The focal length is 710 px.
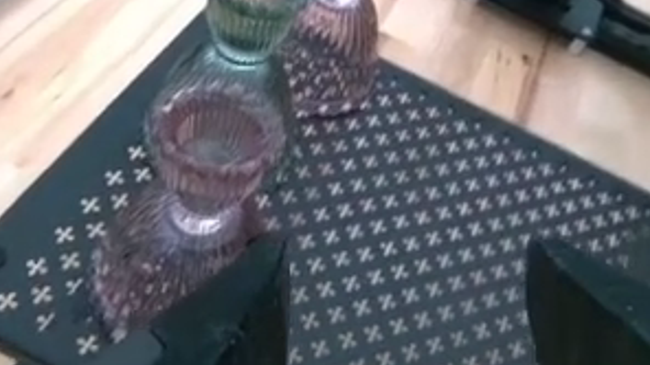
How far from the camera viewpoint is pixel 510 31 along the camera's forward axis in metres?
0.66

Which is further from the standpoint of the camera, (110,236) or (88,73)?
(88,73)

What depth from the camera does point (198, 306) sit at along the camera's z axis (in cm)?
8.2

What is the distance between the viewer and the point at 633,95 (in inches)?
25.36

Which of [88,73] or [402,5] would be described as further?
[402,5]

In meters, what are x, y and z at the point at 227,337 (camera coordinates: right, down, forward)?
(-0.010, 0.016, 0.073)

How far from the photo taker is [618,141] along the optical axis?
59.7cm

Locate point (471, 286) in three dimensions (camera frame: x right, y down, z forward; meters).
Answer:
(0.062, 0.044, 0.302)

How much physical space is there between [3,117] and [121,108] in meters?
0.19

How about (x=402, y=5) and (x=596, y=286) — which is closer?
(x=596, y=286)

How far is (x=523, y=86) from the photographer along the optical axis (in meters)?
0.61

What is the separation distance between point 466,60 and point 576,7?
0.14 metres

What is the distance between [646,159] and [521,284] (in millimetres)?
347

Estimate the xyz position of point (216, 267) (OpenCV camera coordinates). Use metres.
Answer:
(-0.036, 0.028, 0.237)

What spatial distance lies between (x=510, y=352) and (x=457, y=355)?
0.077ft

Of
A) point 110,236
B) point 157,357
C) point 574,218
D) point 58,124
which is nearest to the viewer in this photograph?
point 157,357

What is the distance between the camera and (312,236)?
0.30 meters

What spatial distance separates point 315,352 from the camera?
0.27 meters

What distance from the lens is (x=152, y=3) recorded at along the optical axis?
55.7cm

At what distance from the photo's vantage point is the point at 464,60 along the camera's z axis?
610mm

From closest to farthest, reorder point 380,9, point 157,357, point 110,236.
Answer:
1. point 157,357
2. point 110,236
3. point 380,9

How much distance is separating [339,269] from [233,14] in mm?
112

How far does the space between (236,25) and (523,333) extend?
0.17 m
